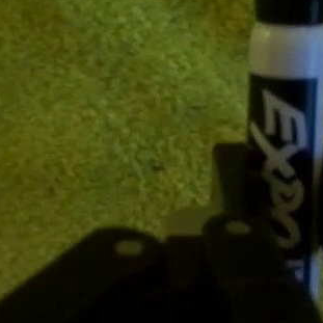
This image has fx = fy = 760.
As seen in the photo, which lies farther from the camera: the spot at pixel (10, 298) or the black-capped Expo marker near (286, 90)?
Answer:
black-capped Expo marker near (286, 90)
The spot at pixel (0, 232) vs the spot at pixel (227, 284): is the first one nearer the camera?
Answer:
no
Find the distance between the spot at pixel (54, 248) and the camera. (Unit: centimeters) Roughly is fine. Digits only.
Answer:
25
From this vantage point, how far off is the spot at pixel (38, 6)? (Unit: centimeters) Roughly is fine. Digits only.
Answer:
22
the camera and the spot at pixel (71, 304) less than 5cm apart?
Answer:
no
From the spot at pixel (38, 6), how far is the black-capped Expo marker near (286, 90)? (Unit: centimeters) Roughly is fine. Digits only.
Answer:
10
